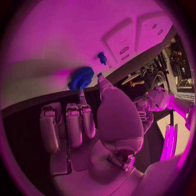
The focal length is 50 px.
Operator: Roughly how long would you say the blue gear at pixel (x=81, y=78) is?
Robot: 7.4 cm
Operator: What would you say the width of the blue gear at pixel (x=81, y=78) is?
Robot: 4.1 cm
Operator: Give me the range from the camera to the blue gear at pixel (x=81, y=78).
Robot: 12.1 cm
